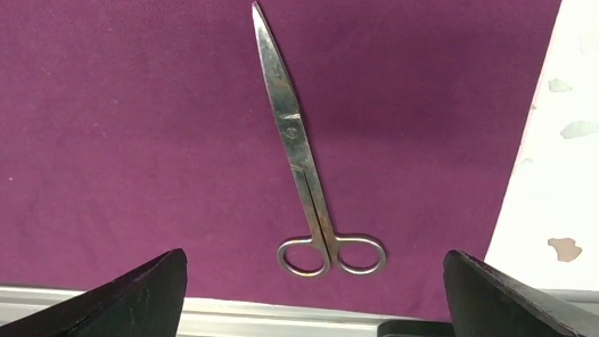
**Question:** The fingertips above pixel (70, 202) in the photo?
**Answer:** No.

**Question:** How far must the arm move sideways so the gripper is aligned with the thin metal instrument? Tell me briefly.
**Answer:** Probably 0.4 centimetres right.

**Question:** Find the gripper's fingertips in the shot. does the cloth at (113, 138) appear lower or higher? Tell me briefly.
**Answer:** In the shot, the cloth at (113, 138) appears higher than the gripper's fingertips.

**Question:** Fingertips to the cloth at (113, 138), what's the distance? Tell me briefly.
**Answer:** Roughly 10.4 centimetres.

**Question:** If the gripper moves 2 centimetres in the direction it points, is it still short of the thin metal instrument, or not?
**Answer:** yes

